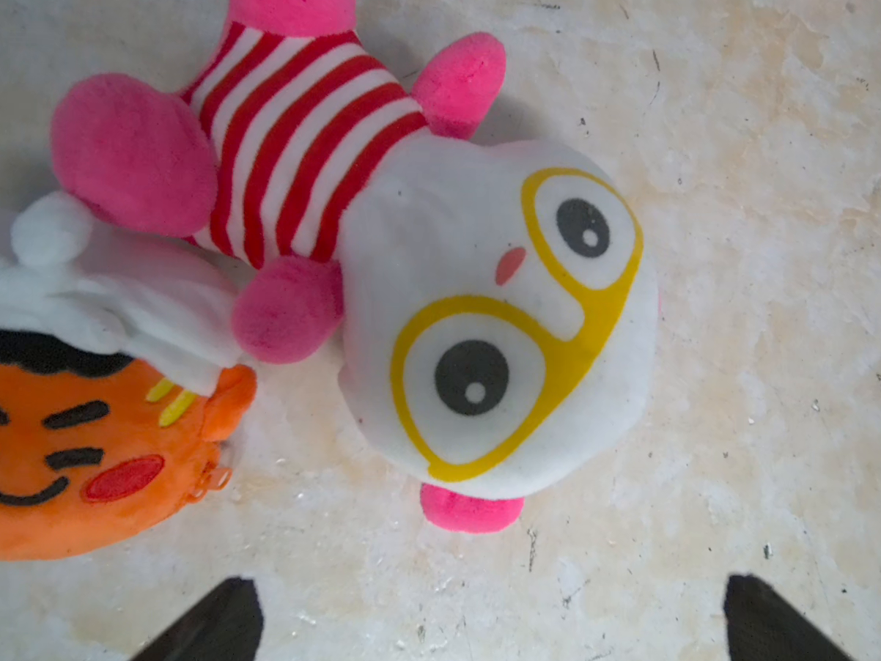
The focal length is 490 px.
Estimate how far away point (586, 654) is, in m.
0.220
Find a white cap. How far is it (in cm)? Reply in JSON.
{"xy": [86, 281], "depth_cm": 12.6}
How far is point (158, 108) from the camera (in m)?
0.132
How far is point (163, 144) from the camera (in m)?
0.130
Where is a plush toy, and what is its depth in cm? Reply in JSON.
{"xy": [476, 257], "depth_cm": 14.0}
